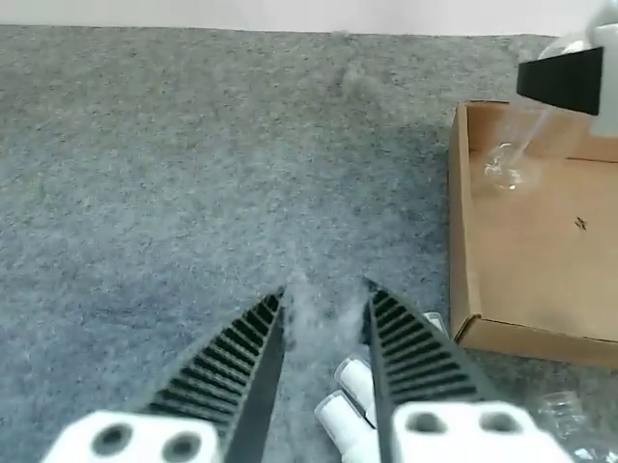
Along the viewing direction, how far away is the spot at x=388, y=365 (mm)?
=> Roughly 97 mm.
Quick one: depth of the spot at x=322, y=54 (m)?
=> It's about 0.381 m away.
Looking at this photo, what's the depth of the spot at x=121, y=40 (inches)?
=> I'd estimate 15.8 in.
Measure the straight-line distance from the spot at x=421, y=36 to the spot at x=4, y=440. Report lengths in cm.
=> It's about 41.5 cm.
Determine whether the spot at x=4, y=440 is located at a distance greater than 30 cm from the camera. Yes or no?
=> no
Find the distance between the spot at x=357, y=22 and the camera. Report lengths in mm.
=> Approximately 390 mm.
